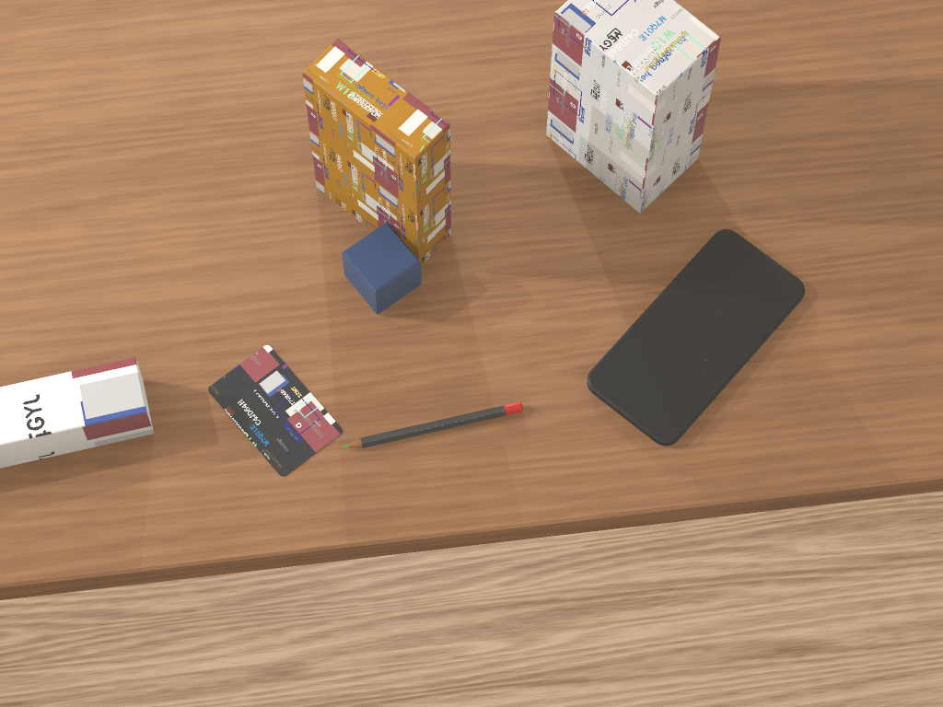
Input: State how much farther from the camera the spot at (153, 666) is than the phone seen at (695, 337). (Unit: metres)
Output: 0.72 meters
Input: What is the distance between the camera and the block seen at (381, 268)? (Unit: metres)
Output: 1.61 meters
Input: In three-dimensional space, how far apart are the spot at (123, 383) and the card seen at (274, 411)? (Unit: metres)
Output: 0.11 meters
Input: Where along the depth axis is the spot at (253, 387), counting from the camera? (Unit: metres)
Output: 1.62 meters
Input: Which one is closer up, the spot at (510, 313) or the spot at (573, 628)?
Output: The spot at (510, 313)
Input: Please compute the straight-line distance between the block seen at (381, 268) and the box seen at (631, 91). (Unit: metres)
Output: 0.21 meters
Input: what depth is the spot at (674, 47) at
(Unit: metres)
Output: 1.53 meters
